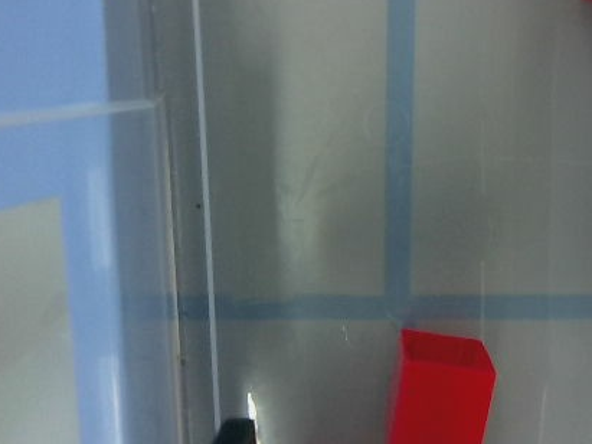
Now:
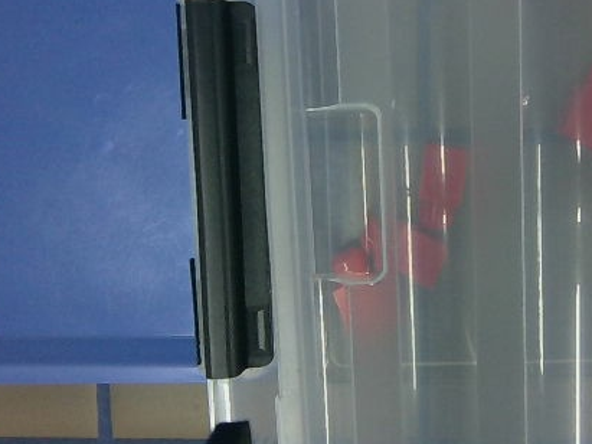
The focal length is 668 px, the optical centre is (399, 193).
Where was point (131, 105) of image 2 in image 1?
out of view
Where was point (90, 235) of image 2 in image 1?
out of view
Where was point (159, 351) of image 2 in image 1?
out of view
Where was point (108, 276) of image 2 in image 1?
out of view
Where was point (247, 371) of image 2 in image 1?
out of view
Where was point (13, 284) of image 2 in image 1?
out of view
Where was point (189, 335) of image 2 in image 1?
out of view
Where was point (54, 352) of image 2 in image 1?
out of view
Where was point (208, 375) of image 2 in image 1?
out of view
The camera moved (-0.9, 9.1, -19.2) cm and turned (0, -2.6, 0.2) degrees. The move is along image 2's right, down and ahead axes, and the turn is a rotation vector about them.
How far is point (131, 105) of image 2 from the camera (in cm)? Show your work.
In image 1: out of view, so can't triangulate
Depth ≈ 47.6 cm
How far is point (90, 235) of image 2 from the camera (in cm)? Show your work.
In image 1: out of view, so can't triangulate
Depth ≈ 48.7 cm
